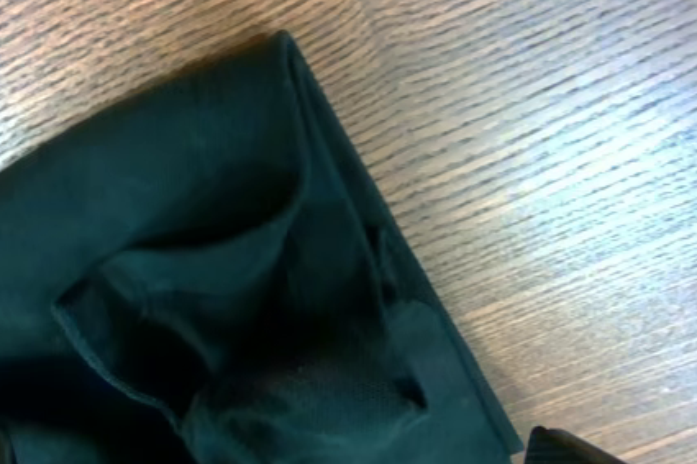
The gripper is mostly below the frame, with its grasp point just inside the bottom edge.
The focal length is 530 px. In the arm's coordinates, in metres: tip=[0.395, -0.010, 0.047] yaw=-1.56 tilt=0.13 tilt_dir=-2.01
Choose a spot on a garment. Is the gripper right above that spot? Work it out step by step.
Garment: at (161, 304)
Spot straight below the gripper: (259, 295)
Gap right in the picture ≈ -0.025 m
Gap up in the picture ≈ 0.000 m
Picture right, in the arm's axes = (cos(yaw), sin(yaw)) = (cos(-1.56), sin(-1.56)) = (0.011, -1.000)
Picture up, in the arm's axes = (-sin(yaw), cos(yaw)) = (1.000, 0.011)
Move = gap right × picture right + gap up × picture up = -0.025 × (0.011, -1.000) + 0.000 × (1.000, 0.011) = (0.000, 0.025) m
Target = tip + move = (0.395, -0.010) + (0.000, 0.025) = (0.395, 0.015) m
Distance to move = √(0.000² + 0.025²) = 0.025 m
Lined up (within 0.02 m)? 0.025 ≥ 0.02, so no
